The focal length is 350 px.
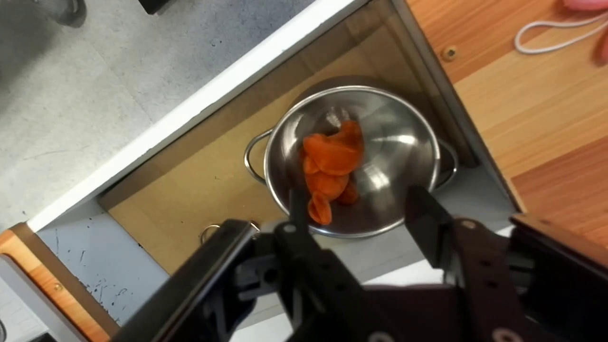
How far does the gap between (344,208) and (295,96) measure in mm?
99

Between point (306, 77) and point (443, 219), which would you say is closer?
point (443, 219)

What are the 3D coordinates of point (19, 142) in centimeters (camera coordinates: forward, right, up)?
(99.2, -80.6, 8.1)

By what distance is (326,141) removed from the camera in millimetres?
247

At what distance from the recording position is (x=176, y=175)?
12.87 inches

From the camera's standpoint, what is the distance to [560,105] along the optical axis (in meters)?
0.169

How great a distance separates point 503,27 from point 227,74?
0.147 meters

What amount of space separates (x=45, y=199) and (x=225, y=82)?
111.5cm

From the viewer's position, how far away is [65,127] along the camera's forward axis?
940 millimetres

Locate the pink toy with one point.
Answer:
[587,4]

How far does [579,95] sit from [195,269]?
0.186m

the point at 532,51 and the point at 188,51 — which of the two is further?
the point at 188,51

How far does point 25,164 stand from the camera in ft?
3.336

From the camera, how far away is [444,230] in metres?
0.131

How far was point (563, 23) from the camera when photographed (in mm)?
155

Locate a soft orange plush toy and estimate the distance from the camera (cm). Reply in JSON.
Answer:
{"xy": [335, 154], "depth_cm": 25.0}

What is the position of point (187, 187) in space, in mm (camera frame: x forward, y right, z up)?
(331, -110, -15)

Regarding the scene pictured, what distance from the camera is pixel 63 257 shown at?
300 millimetres

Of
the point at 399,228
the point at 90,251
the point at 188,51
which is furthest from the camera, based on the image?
the point at 188,51
